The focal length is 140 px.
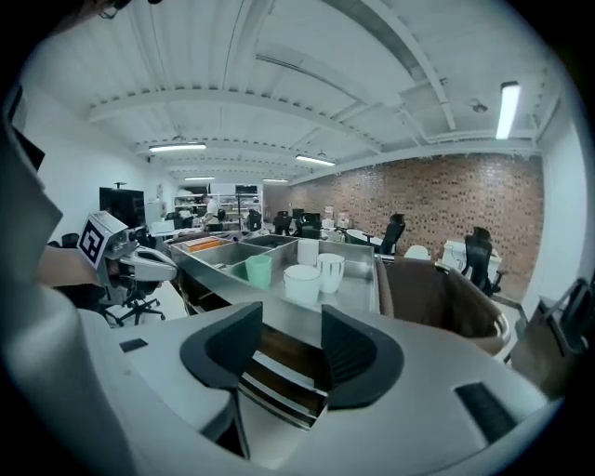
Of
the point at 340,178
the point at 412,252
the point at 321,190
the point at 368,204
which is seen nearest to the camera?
the point at 412,252

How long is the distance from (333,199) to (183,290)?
474.5 cm

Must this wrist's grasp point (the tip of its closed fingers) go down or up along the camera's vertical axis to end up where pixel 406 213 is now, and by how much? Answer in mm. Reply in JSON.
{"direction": "up", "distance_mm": 561}

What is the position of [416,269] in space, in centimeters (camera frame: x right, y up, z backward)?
(47.6, -12.8, -42.9)

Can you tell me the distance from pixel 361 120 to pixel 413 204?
79.86 inches

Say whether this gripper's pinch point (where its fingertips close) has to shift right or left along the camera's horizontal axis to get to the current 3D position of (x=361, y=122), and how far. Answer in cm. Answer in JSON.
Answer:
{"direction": "right", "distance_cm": 128.9}

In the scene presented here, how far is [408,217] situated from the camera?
2.585m

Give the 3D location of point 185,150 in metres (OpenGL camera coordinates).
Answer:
(-2.978, 2.377, -2.943)

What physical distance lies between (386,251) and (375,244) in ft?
0.888

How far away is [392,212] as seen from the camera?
2.912m

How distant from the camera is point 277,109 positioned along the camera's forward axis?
1660mm

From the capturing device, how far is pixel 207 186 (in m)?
4.571

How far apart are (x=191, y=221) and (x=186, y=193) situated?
1541mm

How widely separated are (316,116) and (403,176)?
2.298 metres

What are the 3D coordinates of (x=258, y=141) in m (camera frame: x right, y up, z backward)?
(-0.853, 2.345, -3.053)

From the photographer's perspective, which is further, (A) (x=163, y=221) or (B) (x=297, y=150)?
(B) (x=297, y=150)

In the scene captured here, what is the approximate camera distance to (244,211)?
17.181 feet

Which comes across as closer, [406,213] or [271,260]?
[271,260]

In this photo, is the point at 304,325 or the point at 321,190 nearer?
the point at 304,325

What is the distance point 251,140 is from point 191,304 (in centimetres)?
362.7

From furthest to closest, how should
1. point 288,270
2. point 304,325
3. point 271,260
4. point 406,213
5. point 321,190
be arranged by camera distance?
point 321,190
point 406,213
point 271,260
point 288,270
point 304,325

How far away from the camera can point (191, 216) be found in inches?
147.80

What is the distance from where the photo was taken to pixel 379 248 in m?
2.226

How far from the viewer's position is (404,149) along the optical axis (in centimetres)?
235.6

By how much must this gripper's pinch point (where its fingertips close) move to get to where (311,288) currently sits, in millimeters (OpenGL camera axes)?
(44, -52, -161)

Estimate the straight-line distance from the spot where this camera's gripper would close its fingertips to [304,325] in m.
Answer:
0.137

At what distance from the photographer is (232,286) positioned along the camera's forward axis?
0.934 feet
